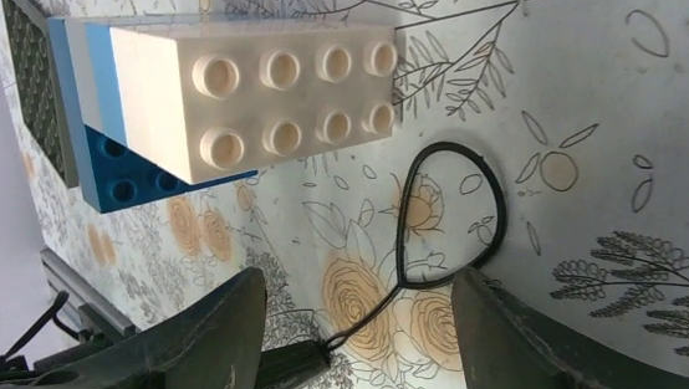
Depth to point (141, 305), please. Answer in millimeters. About 414 millimeters.
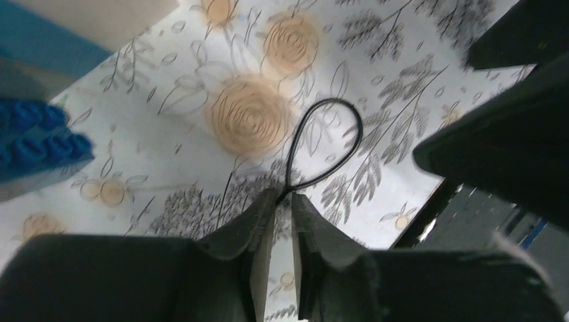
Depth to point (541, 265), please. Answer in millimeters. About 181 millimeters.
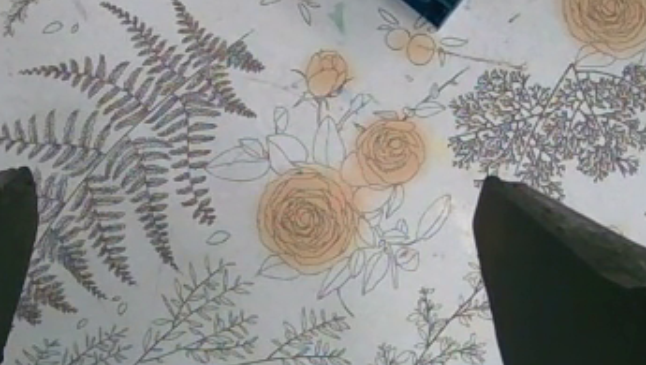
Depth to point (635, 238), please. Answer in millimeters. About 321 millimeters.
